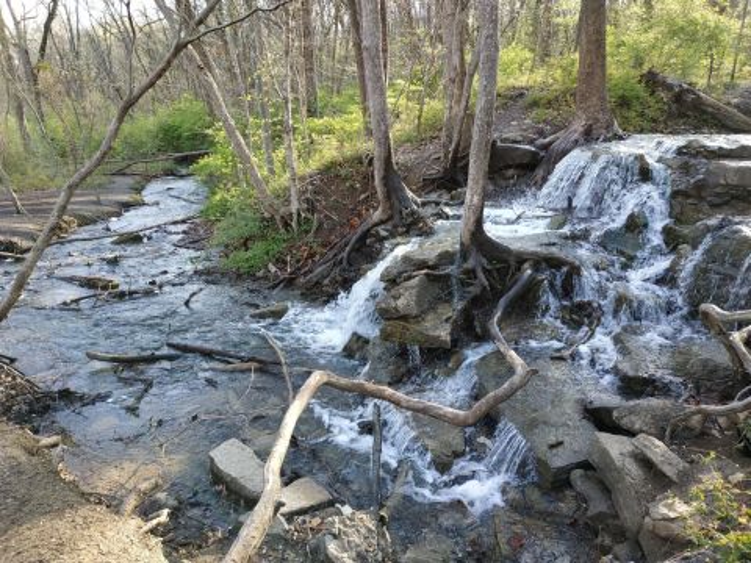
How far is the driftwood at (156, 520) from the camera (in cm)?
475.4
